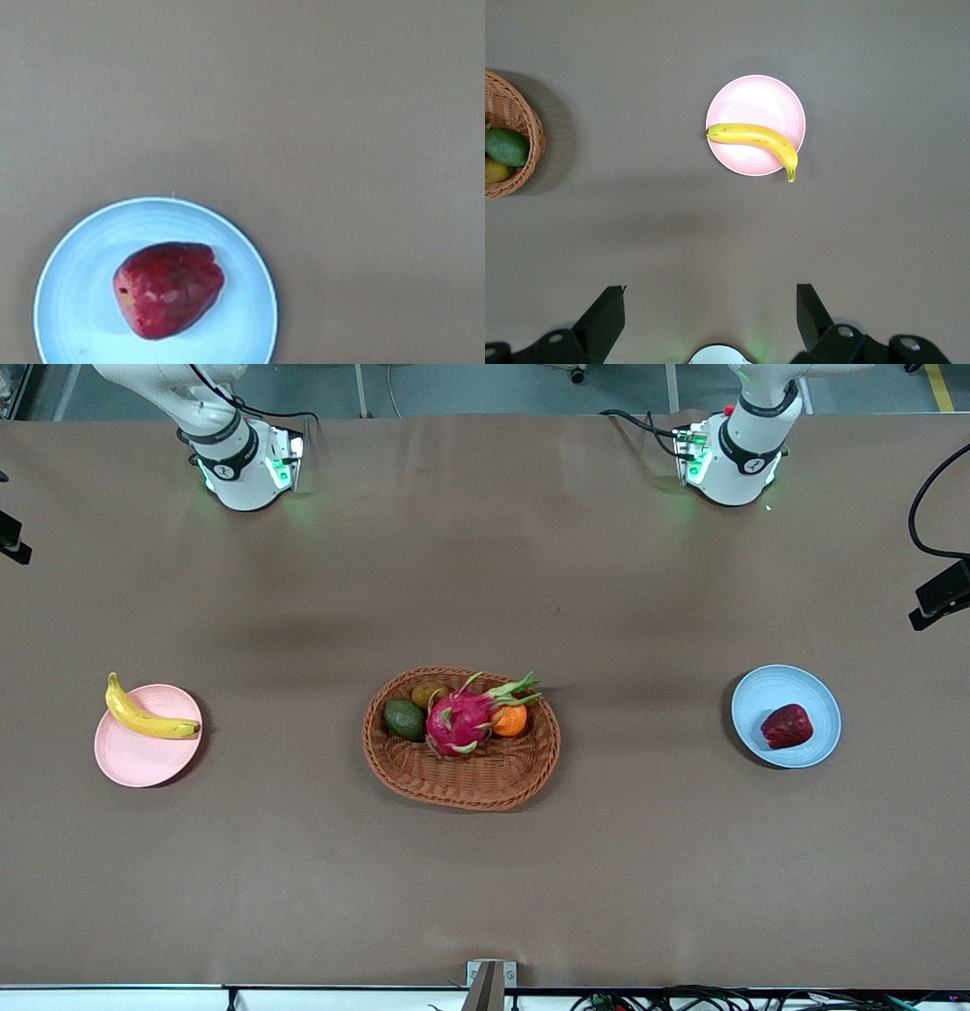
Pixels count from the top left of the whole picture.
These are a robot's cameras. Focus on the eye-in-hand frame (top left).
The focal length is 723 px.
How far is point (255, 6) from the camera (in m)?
0.587
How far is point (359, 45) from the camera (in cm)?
59.2
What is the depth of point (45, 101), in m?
0.592
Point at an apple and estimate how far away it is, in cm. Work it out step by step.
Position in the image: (167, 288)
Opposite edges: (120, 311), (218, 262)
Size in pixels = sqrt((218 - 120)^2 + (311 - 262)^2) = 110 px
Real size ≈ 8.6 cm
Distance from the camera = focal length * real size / size in pixels = 723 * 8.6 / 110 = 56.5 cm
